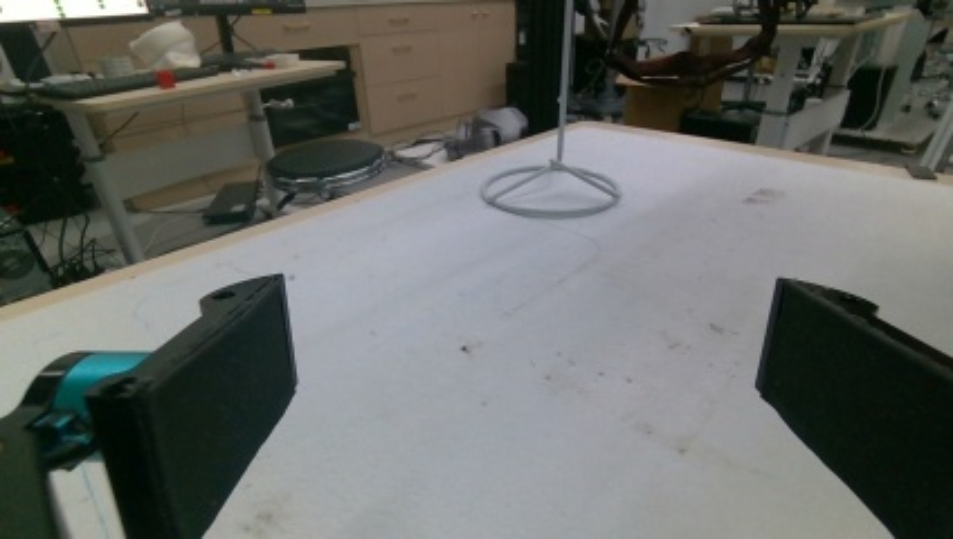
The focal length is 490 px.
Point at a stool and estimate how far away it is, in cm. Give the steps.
Pixel: (322, 165)
Edge pixels: (274, 178), (384, 158)
Span in the image = sqrt((384 - 274)^2 + (178 - 158)^2) = 112 px
Real span: about 28.5 cm
Depth = focal length * real span / span in the image = 490 * 28.5 / 112 = 124.7 cm
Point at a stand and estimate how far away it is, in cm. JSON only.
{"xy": [587, 176], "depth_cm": 52.0}
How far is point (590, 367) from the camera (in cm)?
26.0
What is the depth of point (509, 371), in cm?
26.0
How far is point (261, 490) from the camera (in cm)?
20.2
